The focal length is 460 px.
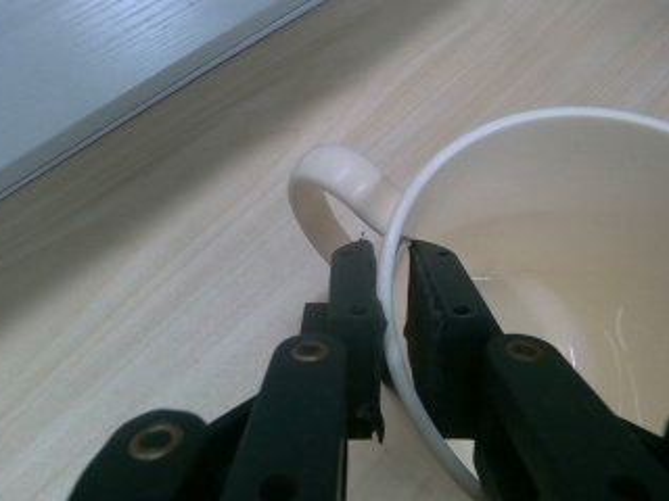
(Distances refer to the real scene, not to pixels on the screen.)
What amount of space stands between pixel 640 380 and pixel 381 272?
4.87 inches

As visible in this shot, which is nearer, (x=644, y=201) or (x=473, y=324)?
(x=473, y=324)

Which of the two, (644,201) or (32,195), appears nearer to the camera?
(644,201)

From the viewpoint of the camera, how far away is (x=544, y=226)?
0.162 meters

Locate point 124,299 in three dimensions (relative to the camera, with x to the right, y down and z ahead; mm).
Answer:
(-76, 18, 166)

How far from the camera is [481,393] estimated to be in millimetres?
76

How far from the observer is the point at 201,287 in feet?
0.557

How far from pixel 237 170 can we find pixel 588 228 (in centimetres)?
13.6

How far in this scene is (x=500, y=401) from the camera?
0.066 metres

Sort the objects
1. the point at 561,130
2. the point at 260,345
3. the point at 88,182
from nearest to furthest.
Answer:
the point at 561,130
the point at 260,345
the point at 88,182

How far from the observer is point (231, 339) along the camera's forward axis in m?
0.163

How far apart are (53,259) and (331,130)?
121mm

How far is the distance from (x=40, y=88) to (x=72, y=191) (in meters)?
0.042

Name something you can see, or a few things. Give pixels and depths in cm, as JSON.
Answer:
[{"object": "mug", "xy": [594, 251], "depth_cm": 16.1}, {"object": "handle", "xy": [327, 182], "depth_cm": 11.6}]

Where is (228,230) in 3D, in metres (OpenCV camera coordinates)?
(-0.041, -0.008, 0.179)

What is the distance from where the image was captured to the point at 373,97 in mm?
209

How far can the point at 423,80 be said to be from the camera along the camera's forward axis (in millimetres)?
214

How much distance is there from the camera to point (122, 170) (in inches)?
7.35
